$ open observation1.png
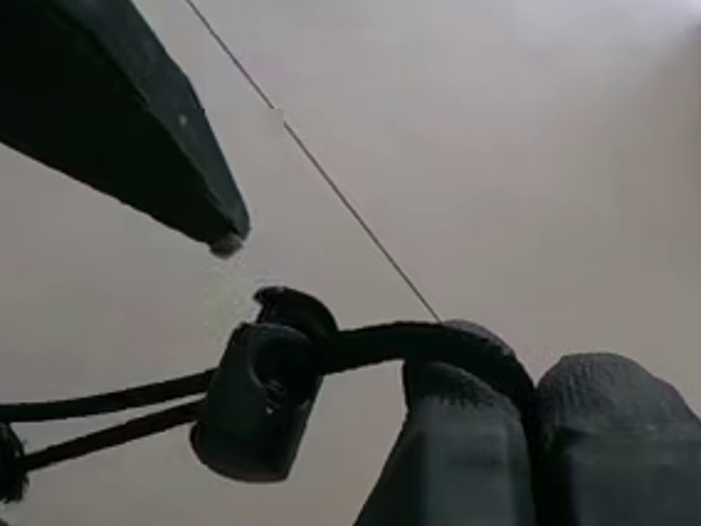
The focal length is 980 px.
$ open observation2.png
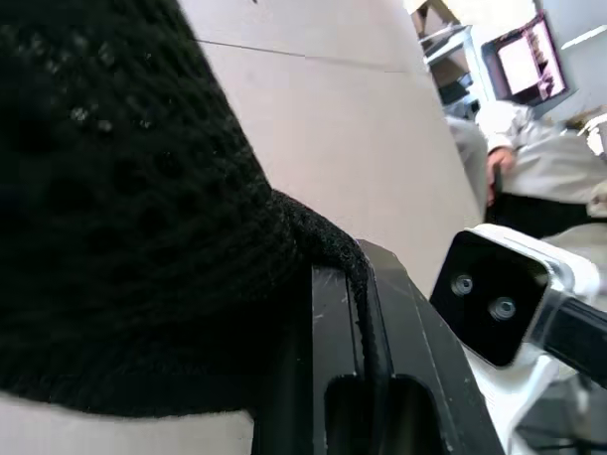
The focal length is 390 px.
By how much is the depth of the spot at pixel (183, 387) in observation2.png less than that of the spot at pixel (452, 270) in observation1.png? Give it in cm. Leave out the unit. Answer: 18.7
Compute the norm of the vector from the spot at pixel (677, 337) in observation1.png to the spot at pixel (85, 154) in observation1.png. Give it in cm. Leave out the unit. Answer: 22.4
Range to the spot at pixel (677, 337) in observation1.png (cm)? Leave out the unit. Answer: 28.9
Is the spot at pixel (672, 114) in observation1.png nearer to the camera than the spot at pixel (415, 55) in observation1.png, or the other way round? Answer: spot at pixel (415, 55) in observation1.png
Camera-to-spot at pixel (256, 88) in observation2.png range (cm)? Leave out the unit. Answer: 27.2
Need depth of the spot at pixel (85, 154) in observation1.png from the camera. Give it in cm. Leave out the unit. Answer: 10.8
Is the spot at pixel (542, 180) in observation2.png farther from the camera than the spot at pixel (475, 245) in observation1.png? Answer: yes
